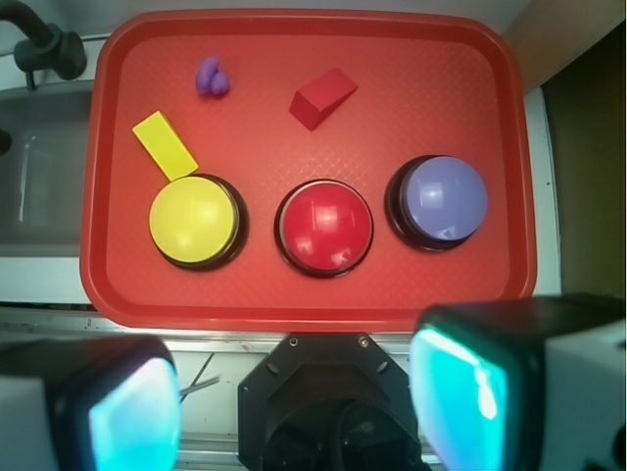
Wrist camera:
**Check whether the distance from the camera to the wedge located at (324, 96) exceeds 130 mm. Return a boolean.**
True

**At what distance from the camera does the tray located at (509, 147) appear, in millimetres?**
299 mm.

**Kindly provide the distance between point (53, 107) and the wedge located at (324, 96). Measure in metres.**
0.272 m.

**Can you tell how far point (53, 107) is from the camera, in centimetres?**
30.5 cm.

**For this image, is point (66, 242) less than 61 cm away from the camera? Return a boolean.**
True

